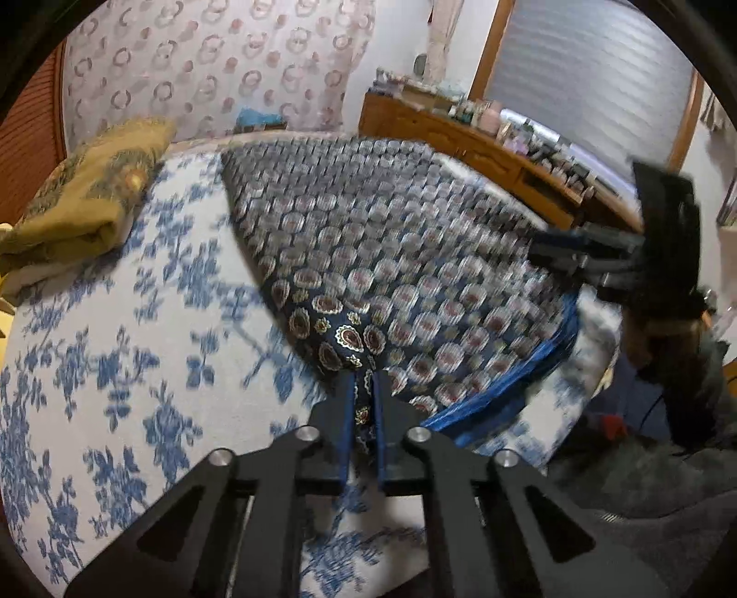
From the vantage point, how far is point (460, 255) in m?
0.222

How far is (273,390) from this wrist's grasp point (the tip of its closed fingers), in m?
0.046

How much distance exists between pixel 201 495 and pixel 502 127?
1.948 meters

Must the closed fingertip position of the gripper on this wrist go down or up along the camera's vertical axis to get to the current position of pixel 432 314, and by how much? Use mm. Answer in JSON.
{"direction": "up", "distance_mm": 30}

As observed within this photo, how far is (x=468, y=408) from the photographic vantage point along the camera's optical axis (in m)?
0.123

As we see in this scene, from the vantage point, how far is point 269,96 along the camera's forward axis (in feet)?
5.010

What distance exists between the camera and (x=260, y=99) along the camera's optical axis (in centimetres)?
151.7

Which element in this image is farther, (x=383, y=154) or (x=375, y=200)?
(x=383, y=154)

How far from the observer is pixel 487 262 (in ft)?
0.738

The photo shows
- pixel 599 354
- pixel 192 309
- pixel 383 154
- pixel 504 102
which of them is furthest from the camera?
pixel 504 102

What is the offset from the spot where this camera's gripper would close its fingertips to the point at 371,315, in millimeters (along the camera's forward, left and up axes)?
(35, -3, 29)

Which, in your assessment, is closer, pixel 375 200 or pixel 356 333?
pixel 356 333

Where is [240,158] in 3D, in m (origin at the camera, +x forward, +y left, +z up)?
(0.259, 0.138, 0.163)

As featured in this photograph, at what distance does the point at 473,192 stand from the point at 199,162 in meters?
0.355

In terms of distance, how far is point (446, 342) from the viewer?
0.161 meters

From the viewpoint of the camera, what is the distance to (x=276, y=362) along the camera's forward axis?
0.464 ft

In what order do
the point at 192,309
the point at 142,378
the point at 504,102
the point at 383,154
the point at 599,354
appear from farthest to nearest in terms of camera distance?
the point at 504,102
the point at 383,154
the point at 599,354
the point at 192,309
the point at 142,378

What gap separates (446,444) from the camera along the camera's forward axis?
7.3 centimetres

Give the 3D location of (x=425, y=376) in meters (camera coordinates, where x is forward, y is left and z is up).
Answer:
(0.145, -0.032, -0.038)

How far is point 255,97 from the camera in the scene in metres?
1.485

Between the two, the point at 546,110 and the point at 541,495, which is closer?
the point at 541,495

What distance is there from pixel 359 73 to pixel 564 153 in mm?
1650

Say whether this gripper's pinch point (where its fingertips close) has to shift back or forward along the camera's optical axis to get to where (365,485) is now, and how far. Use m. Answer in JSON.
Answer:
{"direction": "back", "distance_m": 0.021}

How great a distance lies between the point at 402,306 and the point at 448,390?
60 millimetres

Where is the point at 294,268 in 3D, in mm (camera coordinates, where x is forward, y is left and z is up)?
(169, 44, 23)

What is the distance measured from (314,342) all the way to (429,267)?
106 mm

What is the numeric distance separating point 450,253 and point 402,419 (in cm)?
16.5
